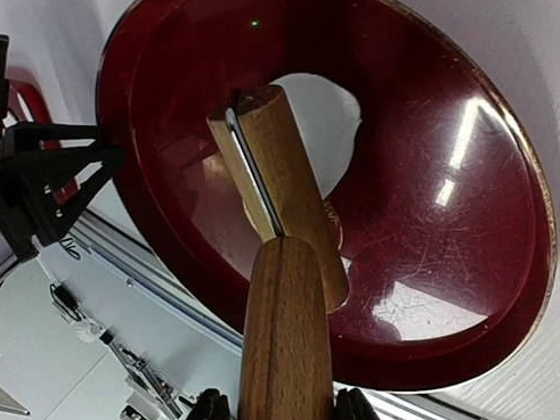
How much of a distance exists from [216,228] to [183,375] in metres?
0.495

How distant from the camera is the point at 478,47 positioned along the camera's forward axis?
12.5cm

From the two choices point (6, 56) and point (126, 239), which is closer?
point (6, 56)

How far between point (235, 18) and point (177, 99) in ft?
0.247

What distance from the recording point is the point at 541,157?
13.5 cm

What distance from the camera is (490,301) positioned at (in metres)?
0.185

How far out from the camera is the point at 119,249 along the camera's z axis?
1.426 feet

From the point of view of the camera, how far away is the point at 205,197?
282mm

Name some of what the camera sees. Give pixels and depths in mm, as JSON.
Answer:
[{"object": "dough", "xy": [327, 116], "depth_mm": 180}]

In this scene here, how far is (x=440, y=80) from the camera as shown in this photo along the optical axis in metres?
0.138

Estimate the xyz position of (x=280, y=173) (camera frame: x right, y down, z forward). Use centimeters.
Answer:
(0.0, -1.3, 13.8)

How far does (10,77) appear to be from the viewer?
14.53 inches

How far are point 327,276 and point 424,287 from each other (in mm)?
78

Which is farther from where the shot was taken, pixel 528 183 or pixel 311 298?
pixel 528 183

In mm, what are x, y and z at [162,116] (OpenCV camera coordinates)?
(-78, -62, 247)

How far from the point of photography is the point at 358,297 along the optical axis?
0.250m

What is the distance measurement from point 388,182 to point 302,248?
71 mm

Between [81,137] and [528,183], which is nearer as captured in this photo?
[528,183]
